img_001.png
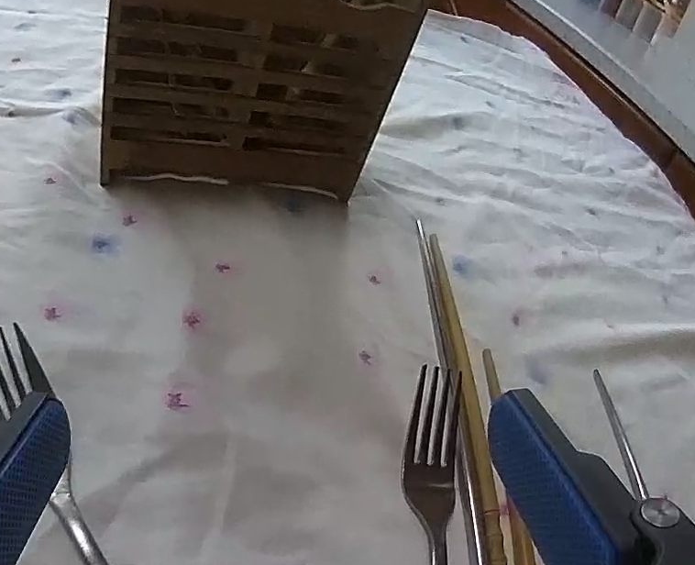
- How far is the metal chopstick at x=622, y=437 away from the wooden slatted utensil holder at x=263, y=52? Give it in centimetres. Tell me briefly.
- About 26.0 cm apart.
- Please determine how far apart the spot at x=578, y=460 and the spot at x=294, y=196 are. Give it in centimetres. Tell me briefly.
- roughly 24.2 cm
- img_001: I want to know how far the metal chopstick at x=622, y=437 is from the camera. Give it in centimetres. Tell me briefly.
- Looks like 26.0 cm.
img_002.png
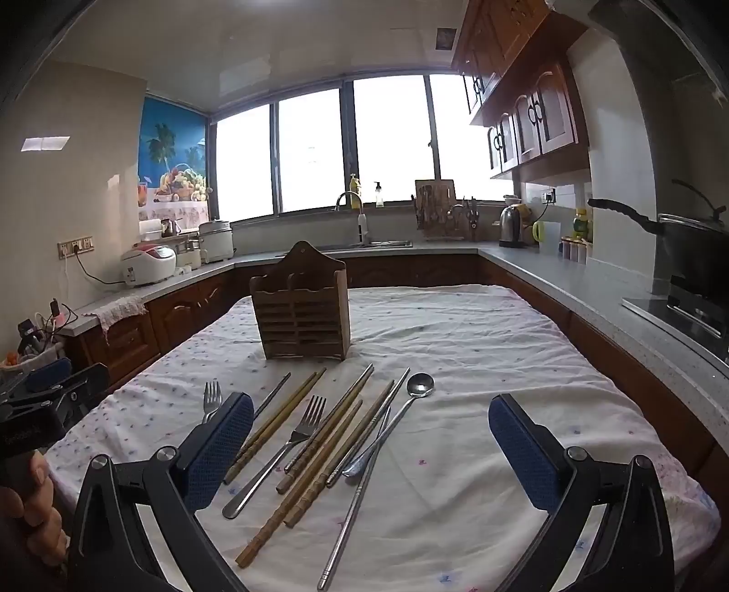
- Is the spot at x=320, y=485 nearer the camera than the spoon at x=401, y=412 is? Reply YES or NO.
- YES
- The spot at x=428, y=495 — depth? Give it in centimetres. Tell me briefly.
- 19.1 cm, roughly.
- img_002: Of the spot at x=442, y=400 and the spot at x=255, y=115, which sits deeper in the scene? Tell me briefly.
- The spot at x=255, y=115 is farther.
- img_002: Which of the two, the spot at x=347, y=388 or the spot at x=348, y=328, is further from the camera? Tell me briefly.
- the spot at x=348, y=328
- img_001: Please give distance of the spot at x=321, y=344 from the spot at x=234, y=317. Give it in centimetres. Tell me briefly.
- 3.9 cm or so.
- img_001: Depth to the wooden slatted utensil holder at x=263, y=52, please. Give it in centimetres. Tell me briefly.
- That's 24.2 cm.
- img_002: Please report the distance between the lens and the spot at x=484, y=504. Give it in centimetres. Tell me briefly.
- The camera is 17.1 cm from the spot at x=484, y=504.
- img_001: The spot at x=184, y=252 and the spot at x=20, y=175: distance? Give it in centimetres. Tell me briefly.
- ~9.8 cm
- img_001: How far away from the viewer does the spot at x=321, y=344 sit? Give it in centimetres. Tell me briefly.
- 24.2 cm or so.
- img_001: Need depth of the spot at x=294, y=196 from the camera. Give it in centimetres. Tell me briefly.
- 30.7 cm, roughly.
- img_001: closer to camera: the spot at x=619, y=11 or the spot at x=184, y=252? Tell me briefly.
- The spot at x=184, y=252 is the nearer one.
